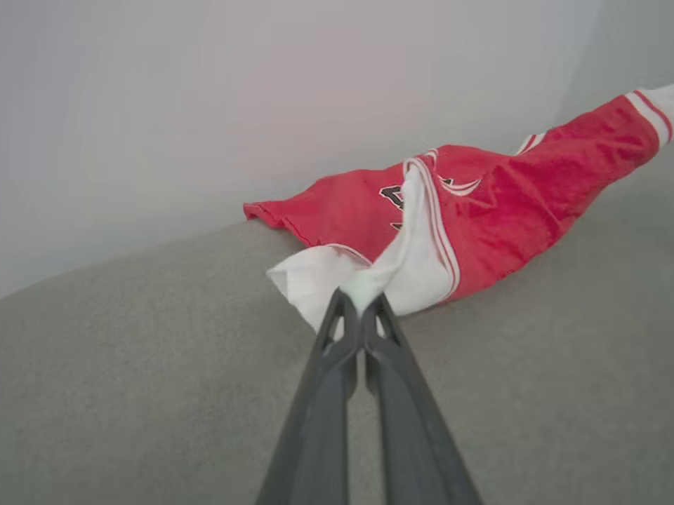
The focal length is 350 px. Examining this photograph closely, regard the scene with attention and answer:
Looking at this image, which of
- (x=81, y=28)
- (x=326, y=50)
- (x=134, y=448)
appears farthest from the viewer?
(x=326, y=50)

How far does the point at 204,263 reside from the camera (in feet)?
1.206

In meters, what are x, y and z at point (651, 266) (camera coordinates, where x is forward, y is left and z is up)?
(0.309, -0.309, -0.014)

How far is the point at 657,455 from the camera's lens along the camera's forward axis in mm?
201

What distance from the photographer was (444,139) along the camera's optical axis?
0.545 meters

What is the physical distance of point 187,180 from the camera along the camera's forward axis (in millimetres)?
442

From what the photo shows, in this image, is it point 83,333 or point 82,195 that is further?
point 82,195

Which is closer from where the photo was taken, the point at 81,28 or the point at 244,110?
the point at 81,28

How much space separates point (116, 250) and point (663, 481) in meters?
0.584

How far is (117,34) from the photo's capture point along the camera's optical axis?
32.1 cm

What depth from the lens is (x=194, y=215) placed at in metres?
0.476

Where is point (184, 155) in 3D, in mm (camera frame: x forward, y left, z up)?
(421, 182, 117)

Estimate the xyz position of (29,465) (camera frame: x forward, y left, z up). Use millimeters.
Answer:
(234, 207, -144)

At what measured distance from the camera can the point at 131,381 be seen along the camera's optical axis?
273 millimetres

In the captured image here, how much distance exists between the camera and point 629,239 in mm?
338

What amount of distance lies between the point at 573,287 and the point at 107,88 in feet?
1.613

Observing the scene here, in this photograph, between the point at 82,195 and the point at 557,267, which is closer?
the point at 557,267

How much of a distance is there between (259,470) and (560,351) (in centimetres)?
23.1

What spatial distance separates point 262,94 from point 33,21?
21.2 centimetres

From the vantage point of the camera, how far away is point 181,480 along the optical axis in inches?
8.54

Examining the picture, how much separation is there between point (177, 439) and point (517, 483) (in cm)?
21.8

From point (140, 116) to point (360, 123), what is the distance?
0.267 meters

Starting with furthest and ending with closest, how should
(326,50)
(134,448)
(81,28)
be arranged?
(326,50) → (81,28) → (134,448)
